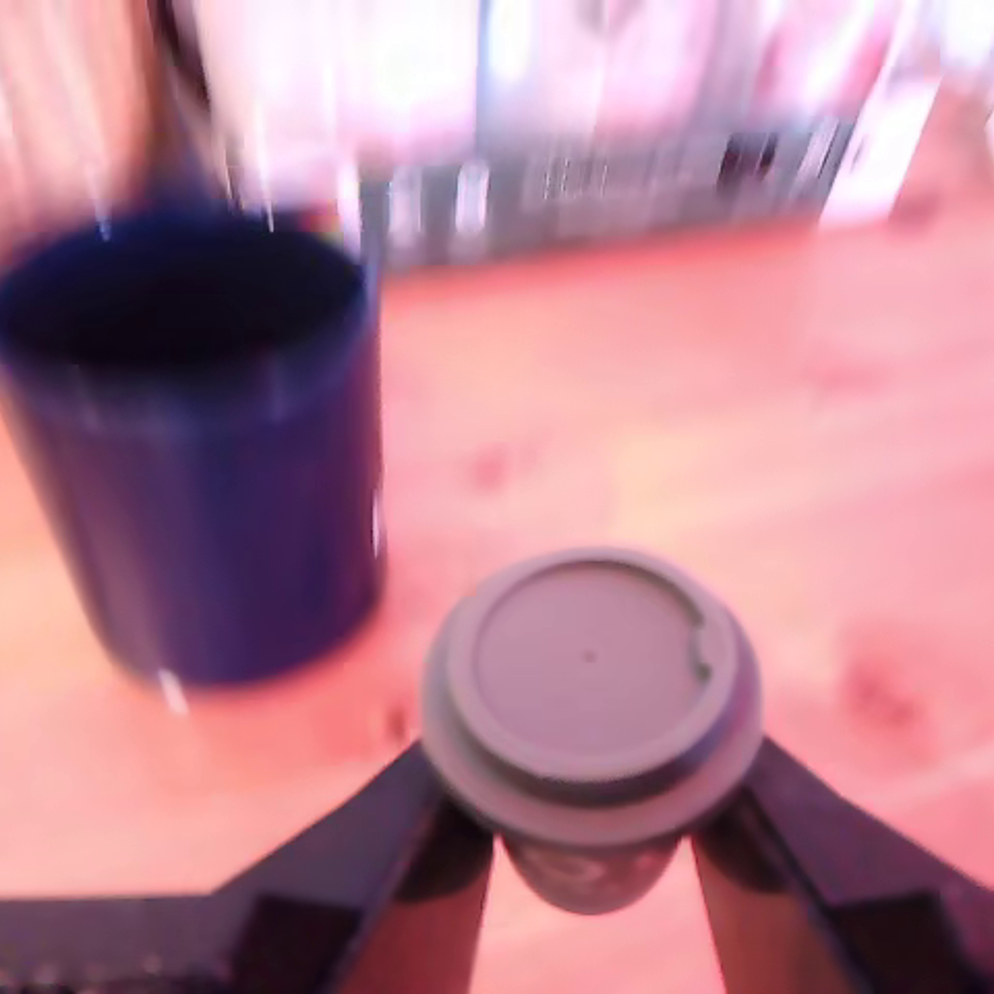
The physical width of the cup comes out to 0.07 m.
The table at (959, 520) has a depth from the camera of 0.31 m.
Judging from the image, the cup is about 0.12 m long.
